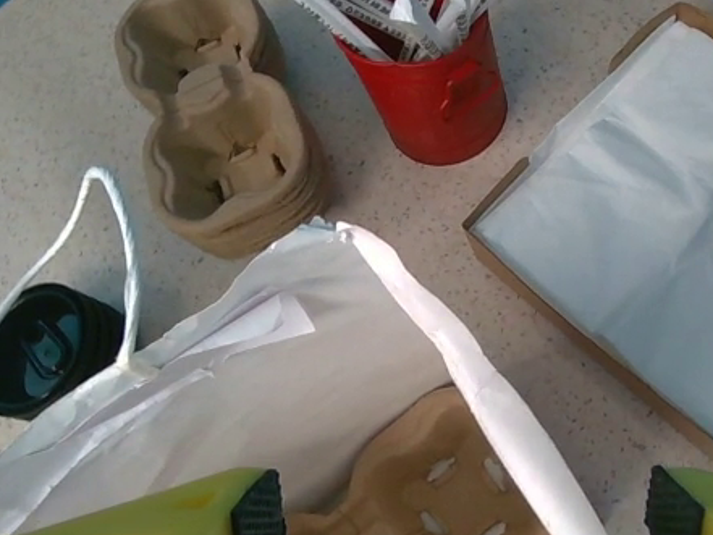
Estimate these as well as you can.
Input: Check the distance from my fingertips to the red cup. Measure in cm.
Output: 31.9 centimeters
